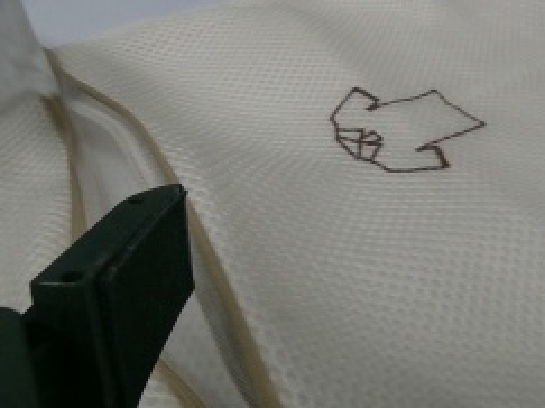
small dark outline drawing position in the image: x=402, y=128
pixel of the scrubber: not in view
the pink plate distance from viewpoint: not found
d(the surface at x=510, y=70, the surface at x=353, y=371): 18.2 cm
